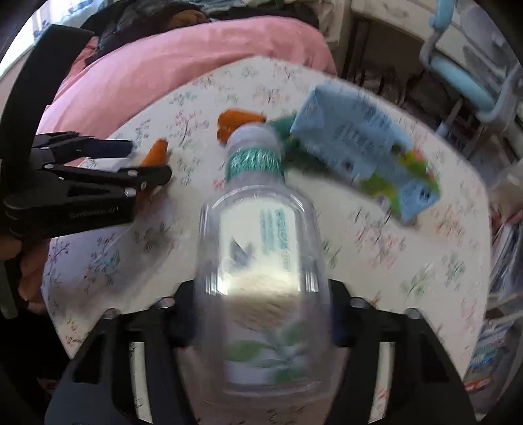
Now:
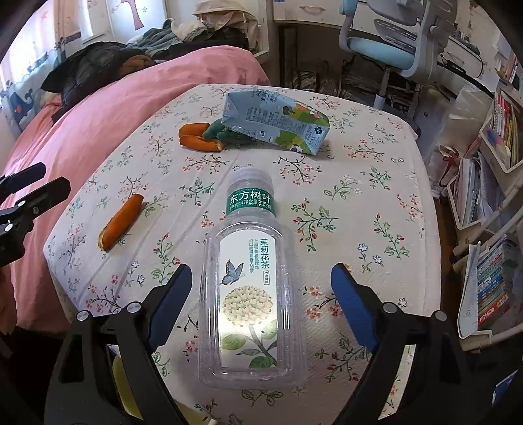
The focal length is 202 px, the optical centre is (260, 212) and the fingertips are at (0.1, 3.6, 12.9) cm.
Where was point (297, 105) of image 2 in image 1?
[413, 149]
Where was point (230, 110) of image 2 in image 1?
[311, 116]
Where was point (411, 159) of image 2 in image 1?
[483, 244]
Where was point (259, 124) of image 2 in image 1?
[347, 152]
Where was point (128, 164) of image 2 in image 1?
[140, 148]
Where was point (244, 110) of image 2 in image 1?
[333, 125]
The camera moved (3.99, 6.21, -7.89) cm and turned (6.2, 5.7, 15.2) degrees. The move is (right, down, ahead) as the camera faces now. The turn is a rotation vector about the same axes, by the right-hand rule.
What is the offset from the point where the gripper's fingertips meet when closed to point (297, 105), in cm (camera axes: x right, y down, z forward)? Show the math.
Match in image 1: (413, 149)
Lens distortion: too large to triangulate
Estimated depth ≈ 19.8 cm
Right of the camera ≈ 4.0 cm
Down from the camera ≈ -11.8 cm
From the fingertips = (right, down, depth) - fingertips = (4.0, -11.8, 19.8) - (0.1, 3.6, 12.9) = (3.9, -15.4, 6.9) cm
Is that point where the fingertips would close? no
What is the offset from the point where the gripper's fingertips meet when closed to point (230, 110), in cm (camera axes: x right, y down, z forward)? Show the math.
Match in image 1: (311, 116)
Lens distortion: too large to triangulate
Estimated depth ≈ 20.8 cm
Right of the camera ≈ -3.4 cm
Down from the camera ≈ -11.7 cm
From the fingertips = (right, down, depth) - fingertips = (-3.4, -11.7, 20.8) - (0.1, 3.6, 12.9) = (-3.5, -15.3, 7.9) cm
Is that point where the fingertips would close? no
